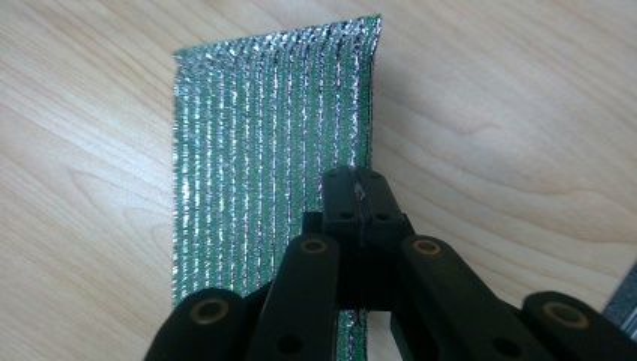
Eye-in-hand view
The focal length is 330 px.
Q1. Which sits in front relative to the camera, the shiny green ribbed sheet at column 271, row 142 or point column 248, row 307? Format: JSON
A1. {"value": "point column 248, row 307"}

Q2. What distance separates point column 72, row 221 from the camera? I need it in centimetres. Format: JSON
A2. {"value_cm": 15.4}

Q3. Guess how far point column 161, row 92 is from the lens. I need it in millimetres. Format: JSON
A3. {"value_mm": 154}

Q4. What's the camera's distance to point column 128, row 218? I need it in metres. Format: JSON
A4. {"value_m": 0.154}

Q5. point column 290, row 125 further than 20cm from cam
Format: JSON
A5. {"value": false}

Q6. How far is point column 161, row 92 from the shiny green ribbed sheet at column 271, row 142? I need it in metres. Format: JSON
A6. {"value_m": 0.062}

